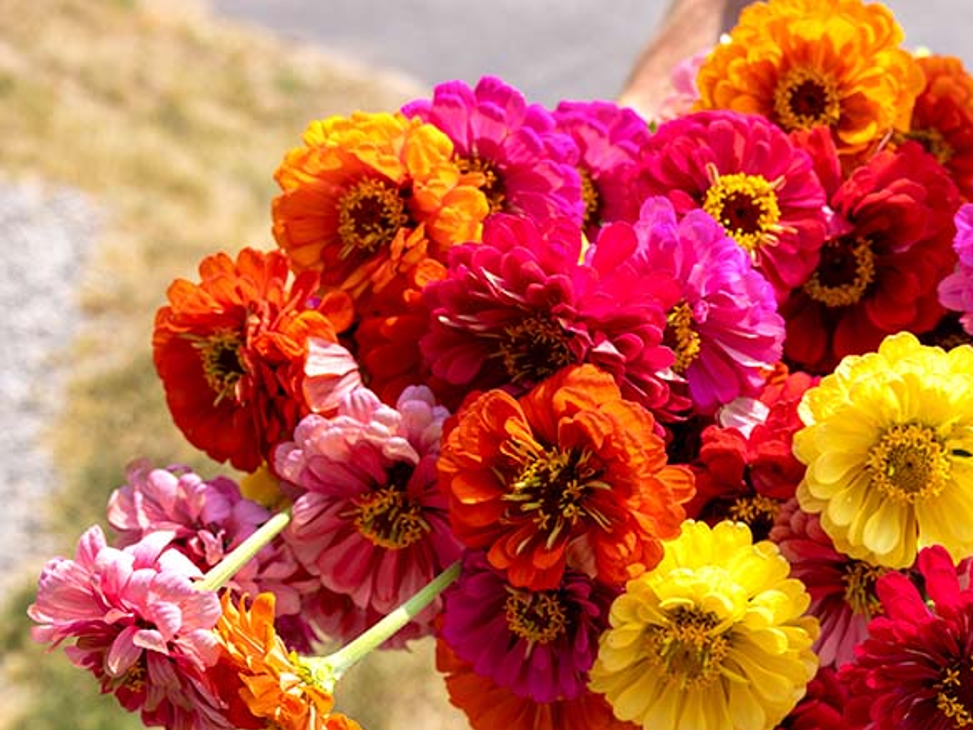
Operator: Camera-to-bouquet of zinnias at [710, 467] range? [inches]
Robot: around 32.6 in
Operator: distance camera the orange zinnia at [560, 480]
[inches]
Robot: around 30.8 in
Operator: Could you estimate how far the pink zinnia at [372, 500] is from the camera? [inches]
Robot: around 32.5 in
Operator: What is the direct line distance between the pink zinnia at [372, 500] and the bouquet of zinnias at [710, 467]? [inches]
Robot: around 4.9 in
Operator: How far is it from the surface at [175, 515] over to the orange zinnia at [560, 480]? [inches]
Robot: around 6.2 in
